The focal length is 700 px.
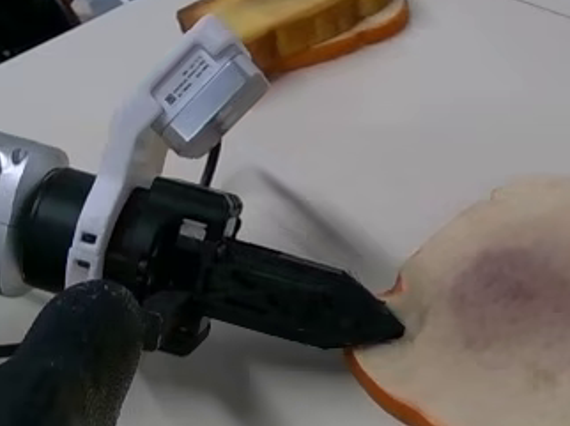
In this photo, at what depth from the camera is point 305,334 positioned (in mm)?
256

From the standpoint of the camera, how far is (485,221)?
300 mm

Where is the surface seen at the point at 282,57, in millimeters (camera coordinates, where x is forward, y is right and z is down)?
(462, -2, -99)

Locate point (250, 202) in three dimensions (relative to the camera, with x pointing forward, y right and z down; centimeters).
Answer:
(37.0, -1.8, -0.4)

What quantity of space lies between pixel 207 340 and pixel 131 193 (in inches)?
3.12

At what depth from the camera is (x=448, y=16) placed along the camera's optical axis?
46.7 cm

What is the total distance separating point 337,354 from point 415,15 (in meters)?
0.290

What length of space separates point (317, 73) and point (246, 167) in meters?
0.099

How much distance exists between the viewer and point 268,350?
0.932 feet

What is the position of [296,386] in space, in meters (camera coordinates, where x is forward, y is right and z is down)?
(0.266, 0.004, 0.068)

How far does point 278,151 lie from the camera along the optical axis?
1.313 feet

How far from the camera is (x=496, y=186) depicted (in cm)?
32.2

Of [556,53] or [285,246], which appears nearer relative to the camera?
[285,246]

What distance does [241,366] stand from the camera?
28.1cm

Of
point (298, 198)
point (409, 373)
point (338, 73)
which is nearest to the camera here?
point (409, 373)

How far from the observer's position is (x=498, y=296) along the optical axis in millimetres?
267

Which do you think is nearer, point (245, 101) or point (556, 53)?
point (245, 101)

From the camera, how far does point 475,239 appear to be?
29.4cm

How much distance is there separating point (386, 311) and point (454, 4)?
290mm

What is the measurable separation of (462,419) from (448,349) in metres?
0.032

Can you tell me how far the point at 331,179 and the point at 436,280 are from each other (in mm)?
100

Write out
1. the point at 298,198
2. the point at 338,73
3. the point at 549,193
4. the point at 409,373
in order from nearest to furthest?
the point at 409,373
the point at 549,193
the point at 298,198
the point at 338,73
